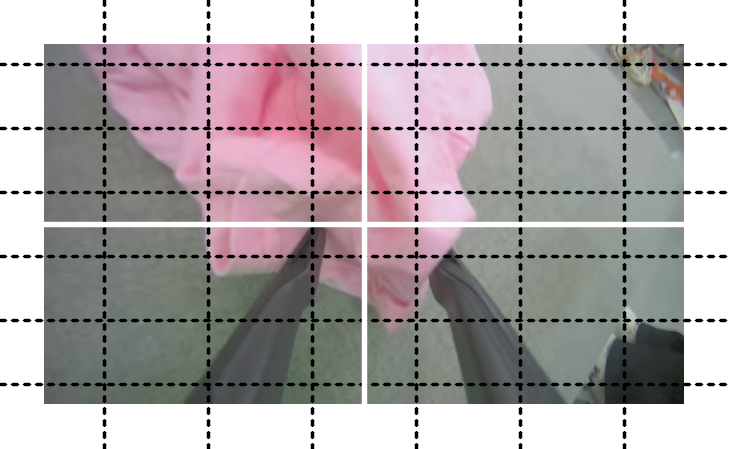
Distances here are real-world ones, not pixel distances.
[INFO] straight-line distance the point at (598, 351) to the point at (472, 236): 129 millimetres.
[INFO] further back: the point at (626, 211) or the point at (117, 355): The point at (626, 211).
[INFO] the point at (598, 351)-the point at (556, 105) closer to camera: The point at (598, 351).
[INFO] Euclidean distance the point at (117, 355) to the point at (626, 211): 377 millimetres.
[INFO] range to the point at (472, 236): 154 millimetres.
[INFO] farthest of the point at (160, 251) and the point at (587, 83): The point at (587, 83).
